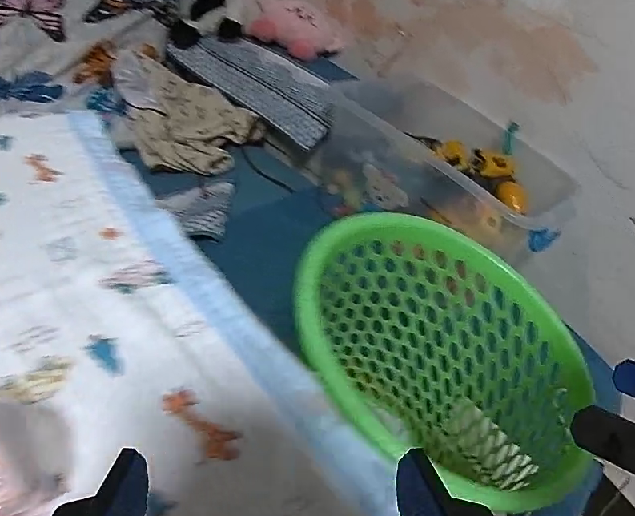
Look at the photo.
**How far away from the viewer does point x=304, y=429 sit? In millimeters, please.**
about 267 mm

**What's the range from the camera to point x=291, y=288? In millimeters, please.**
about 801 mm

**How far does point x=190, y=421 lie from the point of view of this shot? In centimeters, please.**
about 25.2 cm

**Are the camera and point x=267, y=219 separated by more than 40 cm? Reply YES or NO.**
YES

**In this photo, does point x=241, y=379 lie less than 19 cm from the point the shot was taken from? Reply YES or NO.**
NO

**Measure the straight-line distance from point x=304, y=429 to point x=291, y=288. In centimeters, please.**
about 53.7 cm

